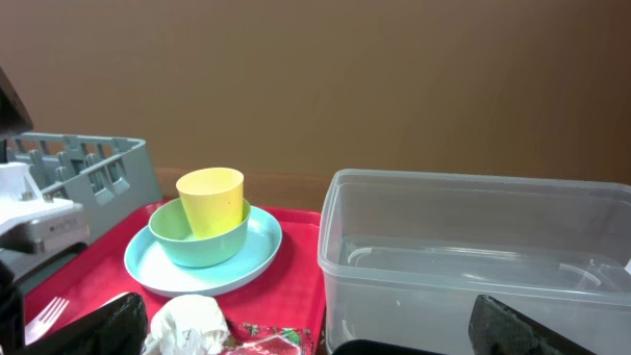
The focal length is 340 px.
- If you stood in front of the camera looking at it, would the pale green bowl seen at (194,253) be on your right?
A. no
B. yes
- B.
- Would a small rightward step of the gripper, as seen by the wrist camera, shrink its side-to-side gap to the cup?
A. yes
B. no
- B.
- Say someone nudges the cup straight toward the middle of the picture. Would it slide right or left?
A. right
B. left
- A.
